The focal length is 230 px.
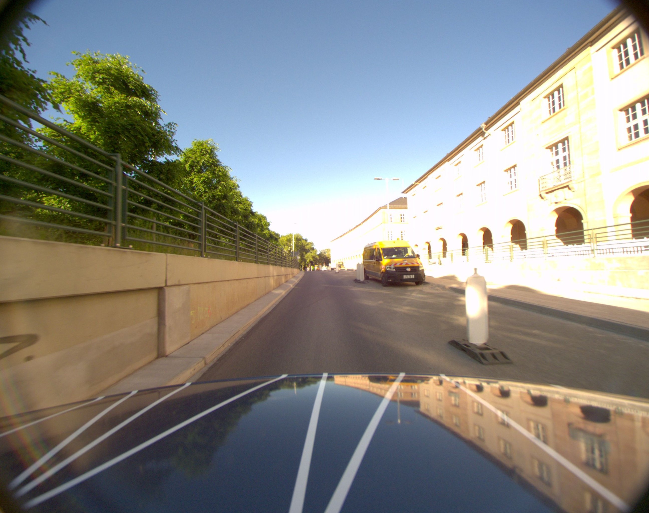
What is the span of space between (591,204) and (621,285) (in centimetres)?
806

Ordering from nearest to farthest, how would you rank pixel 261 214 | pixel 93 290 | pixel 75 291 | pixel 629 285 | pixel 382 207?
pixel 75 291 < pixel 93 290 < pixel 629 285 < pixel 261 214 < pixel 382 207

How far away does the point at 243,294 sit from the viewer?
676 centimetres

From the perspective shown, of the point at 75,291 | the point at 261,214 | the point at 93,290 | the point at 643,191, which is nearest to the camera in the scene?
the point at 75,291

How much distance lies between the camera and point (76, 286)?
7.38 feet

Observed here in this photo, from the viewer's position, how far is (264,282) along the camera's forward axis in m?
9.24

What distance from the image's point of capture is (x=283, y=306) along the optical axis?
322 inches

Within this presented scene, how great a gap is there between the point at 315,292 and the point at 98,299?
30.4 feet

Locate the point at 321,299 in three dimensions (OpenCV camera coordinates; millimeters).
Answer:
(-172, 1654, 9407)

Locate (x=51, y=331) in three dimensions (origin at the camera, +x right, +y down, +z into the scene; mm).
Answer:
(-2536, 669, 2109)

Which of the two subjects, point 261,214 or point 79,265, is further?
point 261,214

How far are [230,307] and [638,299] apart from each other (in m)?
12.9

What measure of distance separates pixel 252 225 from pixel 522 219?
24507mm

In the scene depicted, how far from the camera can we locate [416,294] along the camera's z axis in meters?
9.51

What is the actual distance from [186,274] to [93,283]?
1647mm

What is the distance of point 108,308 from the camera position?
260 cm

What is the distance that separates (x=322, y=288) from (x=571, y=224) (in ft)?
64.1

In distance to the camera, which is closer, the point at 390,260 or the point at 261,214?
the point at 390,260

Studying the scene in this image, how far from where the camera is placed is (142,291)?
3.05 m

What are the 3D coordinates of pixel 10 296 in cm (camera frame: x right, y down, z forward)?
(-244, 29, 176)

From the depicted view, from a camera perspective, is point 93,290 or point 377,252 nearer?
point 93,290

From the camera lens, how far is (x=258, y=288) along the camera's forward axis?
842 cm

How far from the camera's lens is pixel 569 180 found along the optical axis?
574 inches
